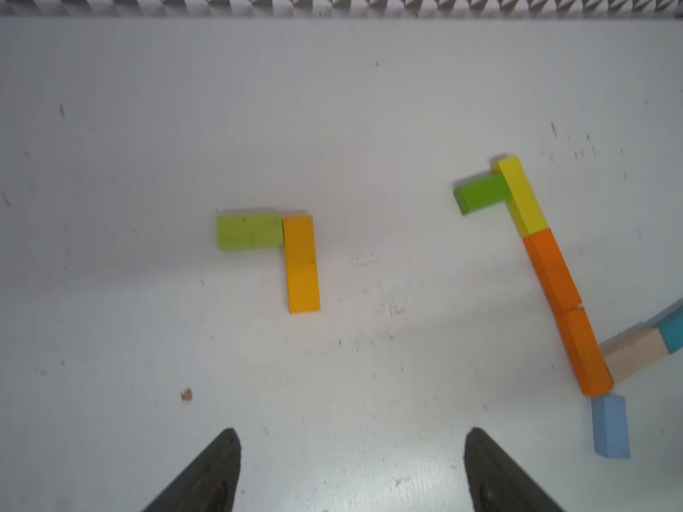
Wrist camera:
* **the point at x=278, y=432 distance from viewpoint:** 25 centimetres
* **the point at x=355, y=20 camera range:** 37 centimetres
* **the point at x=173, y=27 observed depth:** 33 centimetres
